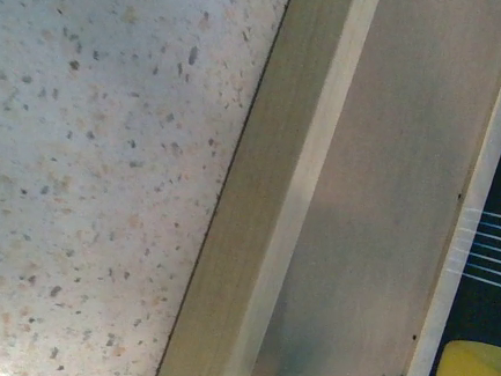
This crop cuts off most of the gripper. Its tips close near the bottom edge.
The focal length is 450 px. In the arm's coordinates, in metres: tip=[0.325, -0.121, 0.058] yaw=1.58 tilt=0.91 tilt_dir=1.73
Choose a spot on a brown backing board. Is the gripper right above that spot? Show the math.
Brown backing board: pixel (363, 271)
Where the gripper would land: (75, 286)
Error right in the image ≈ 0.162 m
Error up in the image ≈ -0.058 m (measured parallel to the ground, though from here the point appears above the landing spot)
Image right, in the arm's axes = (cos(yaw), sin(yaw)) = (cos(1.58), sin(1.58)) = (-0.009, 1.000)
Image up, in the arm's axes = (-sin(yaw), cos(yaw)) = (-1.000, -0.009)
Move = error right * image right + error up * image up = 0.162 * (-0.009, 1.000) + (-0.058) * (-1.000, -0.009) = (0.057, 0.163) m
New position = tip + move = (0.325, -0.121) + (0.057, 0.163) = (0.382, 0.042) m
Distance to move = sqrt(0.057^2 + 0.163^2) = 0.173 m
Lined up (within 0.02 m)? 0.173 >= 0.02, so no
